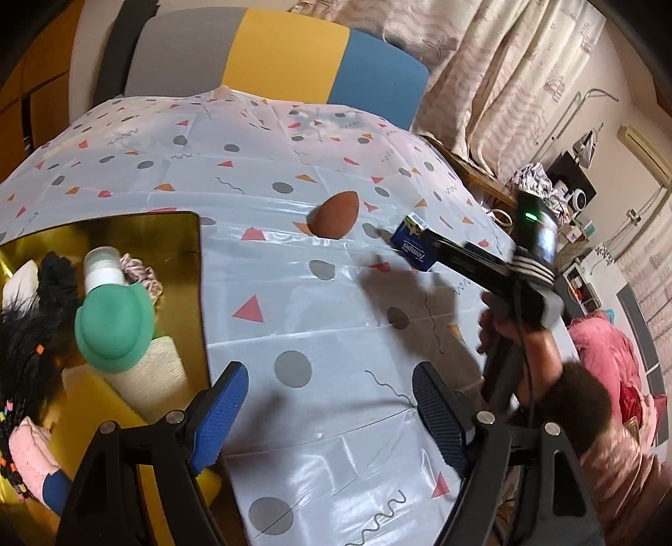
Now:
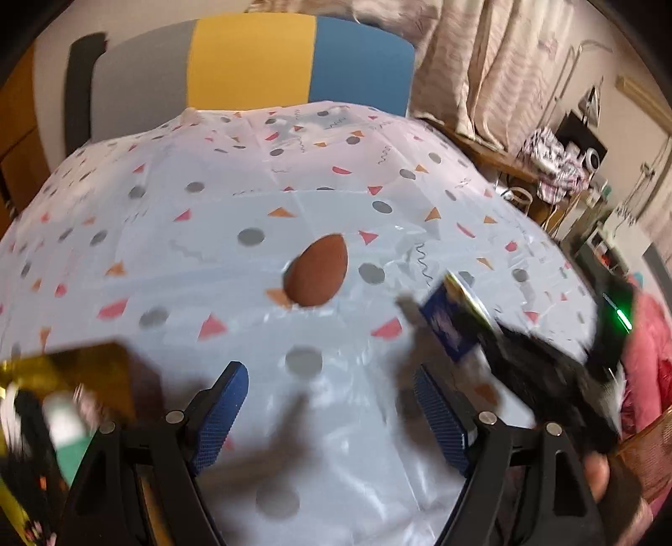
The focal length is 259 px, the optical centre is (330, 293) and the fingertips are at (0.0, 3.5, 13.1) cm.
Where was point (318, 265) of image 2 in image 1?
[338, 210]
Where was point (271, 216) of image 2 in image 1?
[297, 178]
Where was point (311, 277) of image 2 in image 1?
[332, 217]
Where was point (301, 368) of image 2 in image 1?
[319, 273]
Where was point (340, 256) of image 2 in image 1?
[354, 207]
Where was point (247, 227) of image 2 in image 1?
[278, 181]
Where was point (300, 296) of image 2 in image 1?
[321, 229]
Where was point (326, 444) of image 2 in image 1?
[334, 326]
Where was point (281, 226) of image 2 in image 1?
[305, 186]
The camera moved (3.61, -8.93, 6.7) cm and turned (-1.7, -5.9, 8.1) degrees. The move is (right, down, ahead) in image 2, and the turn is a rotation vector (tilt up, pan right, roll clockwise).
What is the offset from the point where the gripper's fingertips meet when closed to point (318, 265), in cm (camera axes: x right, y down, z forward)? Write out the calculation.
Match in image 1: (338, 210)
Lens distortion: too large to triangulate
Estimated depth ≈ 22.6 cm
Right of the camera = (x - centre x) * depth / focal length = (318 - 330) * 22.6 / 259 = -1.0 cm
Down from the camera = (y - centre y) * depth / focal length = (265 - 293) * 22.6 / 259 = -2.4 cm
From the fingertips = (right, down, depth) - fingertips = (-1.0, -2.4, 22.6) - (0.0, 3.5, 13.1) = (-1.0, -5.9, 9.5) cm
Between the fingers? no
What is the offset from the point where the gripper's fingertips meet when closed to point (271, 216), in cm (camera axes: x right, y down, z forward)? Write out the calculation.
Match in image 1: (297, 178)
Lens distortion: too large to triangulate
Estimated depth ≈ 30.7 cm
Right of the camera ≈ -7.4 cm
Down from the camera ≈ -9.7 cm
From the fingertips = (right, down, depth) - fingertips = (-7.4, -9.7, 30.7) - (0.0, 3.5, 13.1) = (-7.4, -13.2, 17.6) cm
Between the fingers? no
